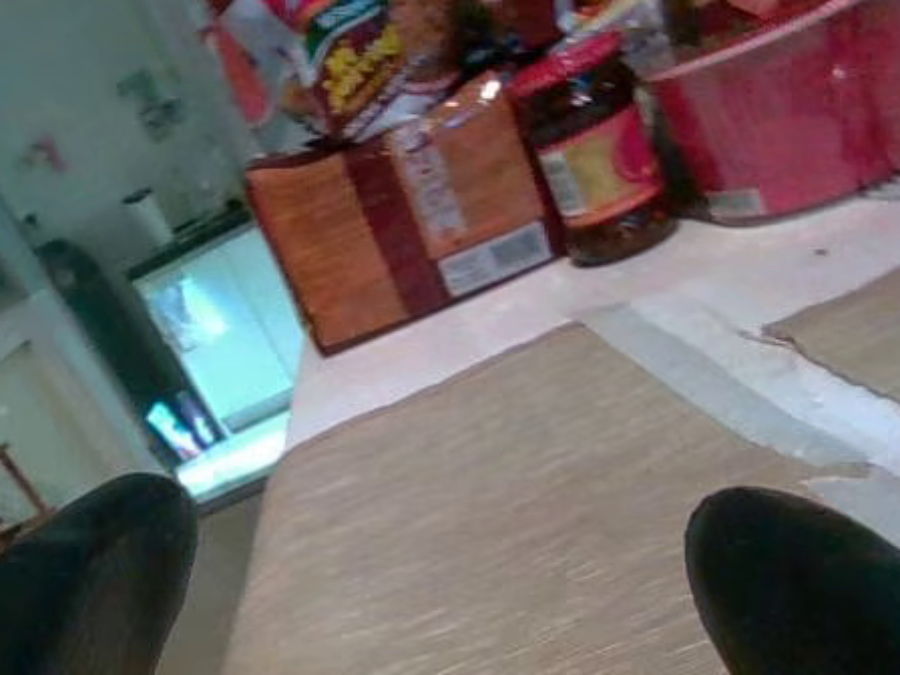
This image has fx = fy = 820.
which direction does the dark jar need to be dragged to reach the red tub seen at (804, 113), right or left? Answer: right
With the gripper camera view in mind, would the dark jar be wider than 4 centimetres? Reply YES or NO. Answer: YES
